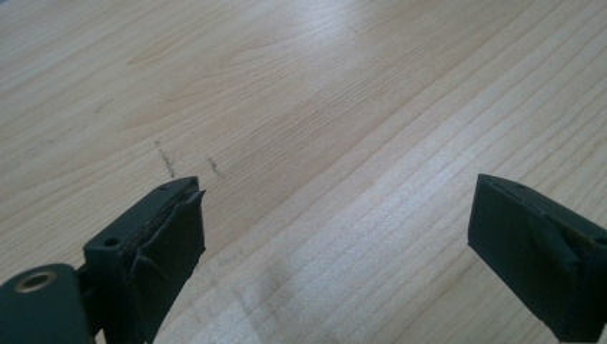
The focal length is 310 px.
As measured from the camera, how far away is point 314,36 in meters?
0.201

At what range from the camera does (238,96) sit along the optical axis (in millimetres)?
187

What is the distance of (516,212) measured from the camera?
0.245 feet

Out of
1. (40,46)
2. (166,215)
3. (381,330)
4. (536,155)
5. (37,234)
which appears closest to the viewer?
(166,215)

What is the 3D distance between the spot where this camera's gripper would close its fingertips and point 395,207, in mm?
42

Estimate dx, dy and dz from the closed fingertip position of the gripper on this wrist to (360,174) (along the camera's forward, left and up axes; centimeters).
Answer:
(3.7, -1.7, 0.6)

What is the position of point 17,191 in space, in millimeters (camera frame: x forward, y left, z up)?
(179, 166, -11)

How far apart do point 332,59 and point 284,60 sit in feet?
0.101

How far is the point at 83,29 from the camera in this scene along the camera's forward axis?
0.248 metres

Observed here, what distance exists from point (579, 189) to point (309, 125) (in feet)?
0.406

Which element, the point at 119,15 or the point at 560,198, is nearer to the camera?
the point at 560,198

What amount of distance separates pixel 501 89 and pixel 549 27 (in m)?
0.055

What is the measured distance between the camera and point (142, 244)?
66mm

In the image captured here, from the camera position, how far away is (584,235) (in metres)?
0.060

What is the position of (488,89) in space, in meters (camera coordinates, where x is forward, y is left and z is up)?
(0.161, -0.097, 0.043)

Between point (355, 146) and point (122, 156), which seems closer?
point (355, 146)

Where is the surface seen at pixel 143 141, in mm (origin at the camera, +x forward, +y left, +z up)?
(182, 94, 18)

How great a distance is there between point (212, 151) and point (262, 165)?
0.031 meters

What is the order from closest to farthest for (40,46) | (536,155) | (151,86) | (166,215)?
(166,215), (536,155), (151,86), (40,46)

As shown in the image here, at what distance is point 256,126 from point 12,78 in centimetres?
20.6

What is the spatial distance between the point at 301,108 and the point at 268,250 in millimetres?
80

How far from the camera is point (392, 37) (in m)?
0.189

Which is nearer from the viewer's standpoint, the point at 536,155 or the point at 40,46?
the point at 536,155

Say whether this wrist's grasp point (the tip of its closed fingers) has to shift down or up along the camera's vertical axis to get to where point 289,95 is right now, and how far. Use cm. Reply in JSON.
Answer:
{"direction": "up", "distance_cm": 5.2}

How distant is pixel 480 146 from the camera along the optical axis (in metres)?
0.147

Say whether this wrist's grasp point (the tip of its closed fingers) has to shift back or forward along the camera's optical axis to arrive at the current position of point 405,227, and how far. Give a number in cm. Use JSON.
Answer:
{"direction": "forward", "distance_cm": 2.1}

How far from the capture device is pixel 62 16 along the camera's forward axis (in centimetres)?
26.2
